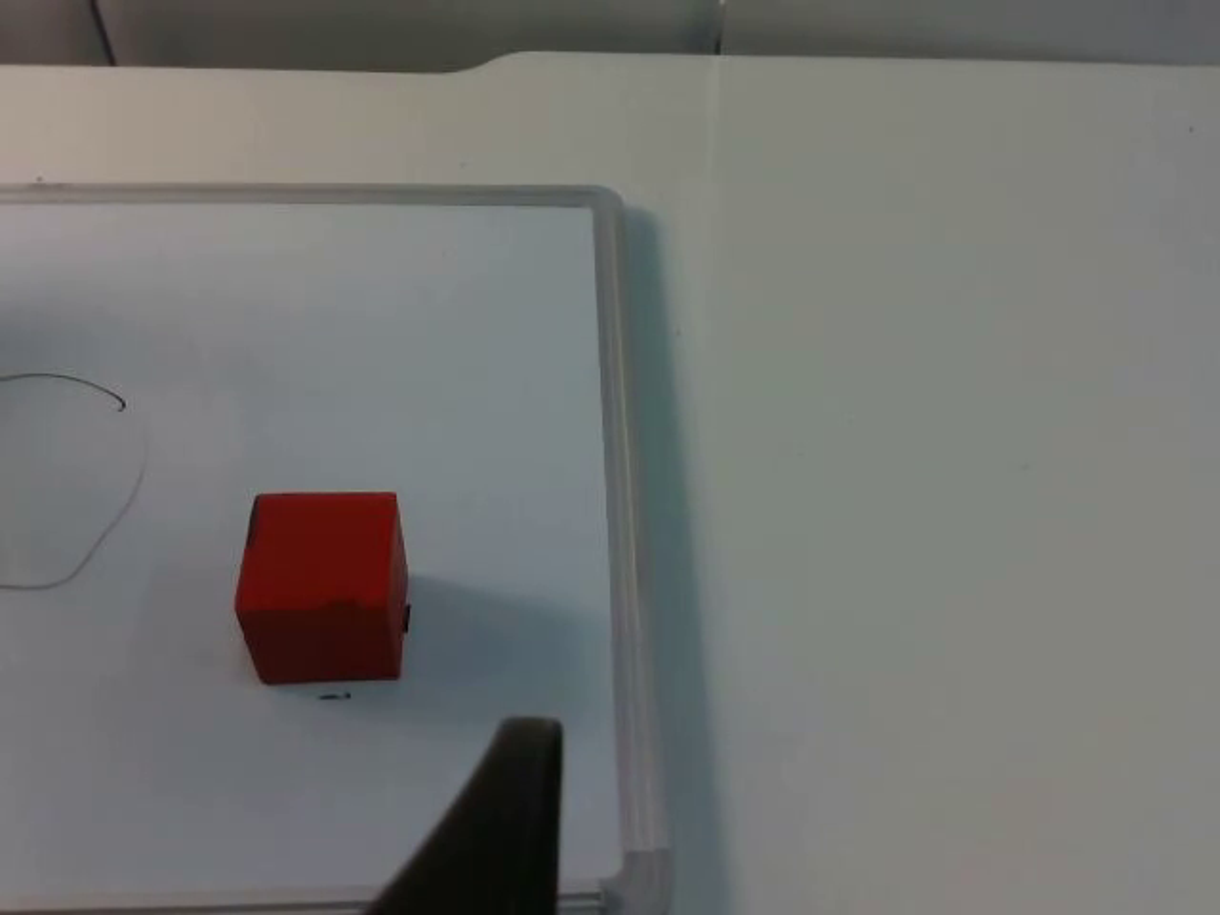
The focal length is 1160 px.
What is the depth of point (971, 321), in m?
0.57
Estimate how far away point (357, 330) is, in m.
0.54
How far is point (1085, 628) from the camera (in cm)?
45.1
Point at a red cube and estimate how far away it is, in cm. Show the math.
Pixel: (319, 605)
Edge pixels: (321, 494), (321, 679)
Apparent size = 679 − 494 = 185 px
Physical size ≈ 6.5 cm
Depth = focal length × physical size / apparent size = 1160 × 6.5 / 185 = 40.8 cm
